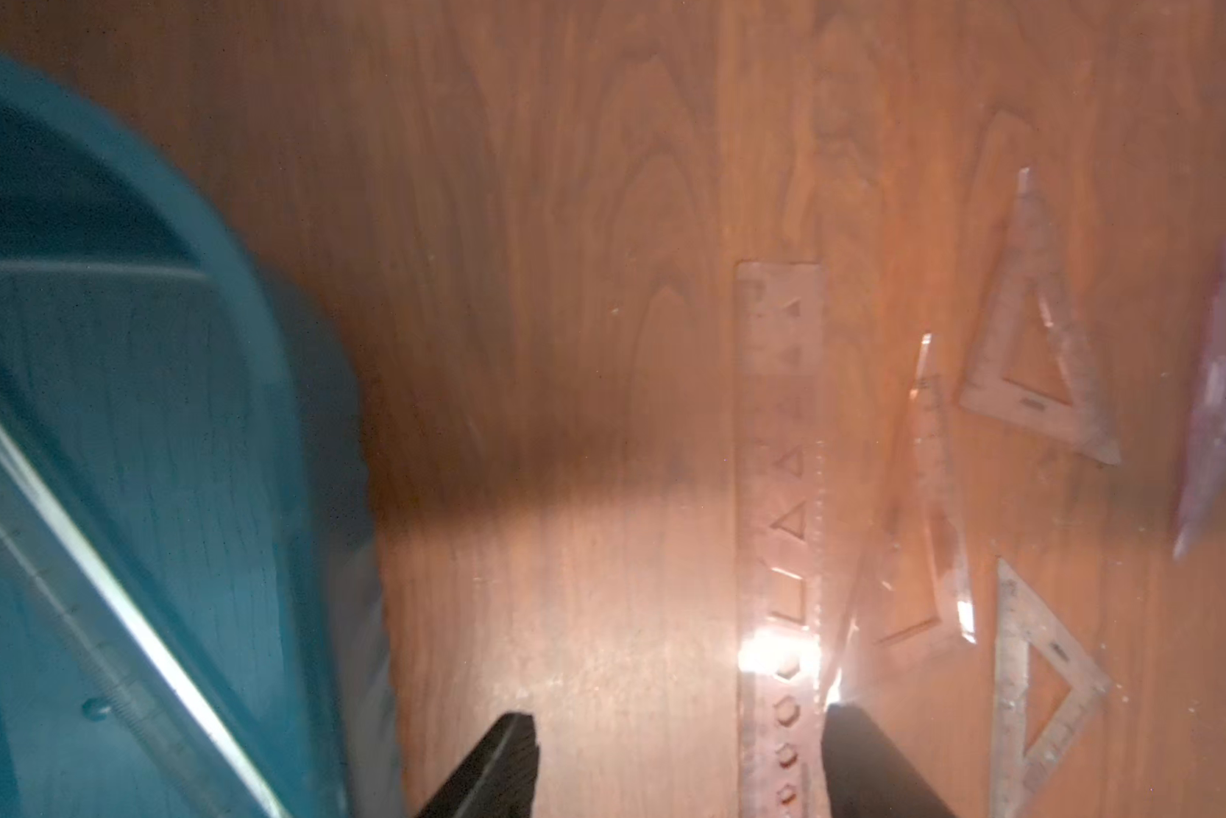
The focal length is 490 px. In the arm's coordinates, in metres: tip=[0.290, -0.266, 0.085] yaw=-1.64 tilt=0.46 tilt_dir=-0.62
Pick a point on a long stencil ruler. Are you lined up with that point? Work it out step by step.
Long stencil ruler: at (776, 291)
Spot straight below the gripper: (632, 579)
Gap right in the picture ≈ 0.051 m
Gap up in the picture ≈ 0.091 m
Picture right, in the arm's axes = (cos(yaw), sin(yaw)) = (cos(-1.64), sin(-1.64)) = (-0.069, -0.998)
Picture up, in the arm's axes = (-sin(yaw), cos(yaw)) = (0.998, -0.069)
Move = gap right × picture right + gap up × picture up = 0.051 × (-0.069, -0.998) + 0.091 × (0.998, -0.069) = (0.087, -0.057) m
Target = tip + move = (0.290, -0.266) + (0.087, -0.057) = (0.377, -0.323) m
Length of the move = √(0.087² + (-0.057)²) = 0.104 m
Lined up (within 0.02 m)? 0.104 ≥ 0.02, so no
